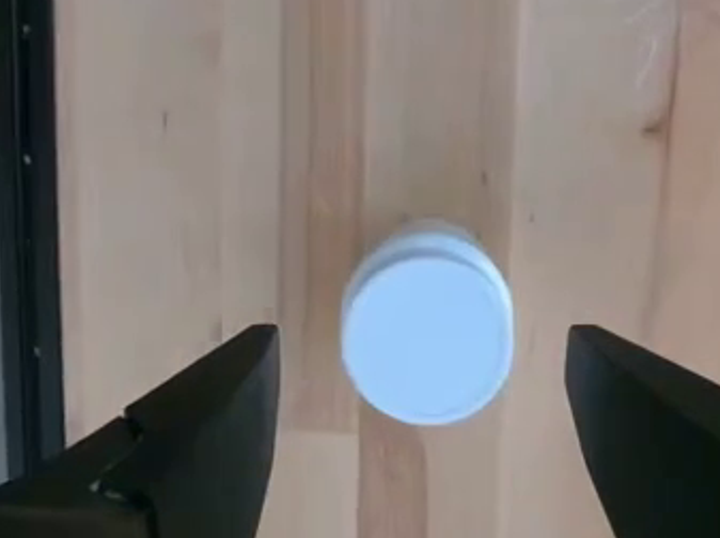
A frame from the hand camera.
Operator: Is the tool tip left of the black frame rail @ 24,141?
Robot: no
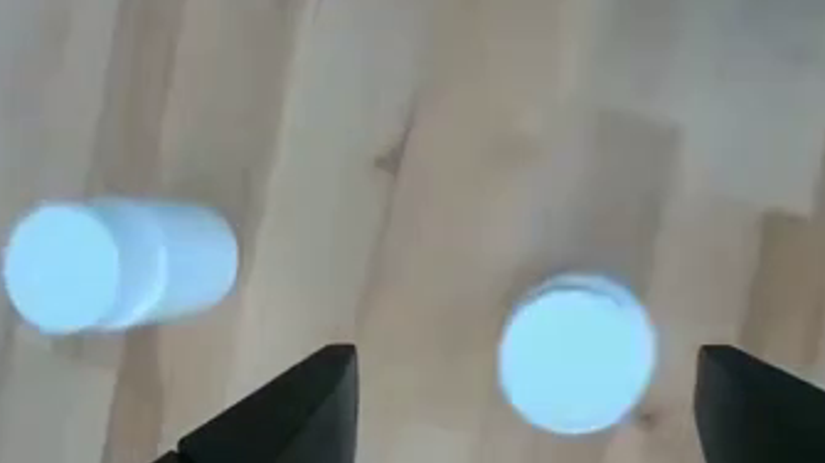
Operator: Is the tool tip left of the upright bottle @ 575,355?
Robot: yes
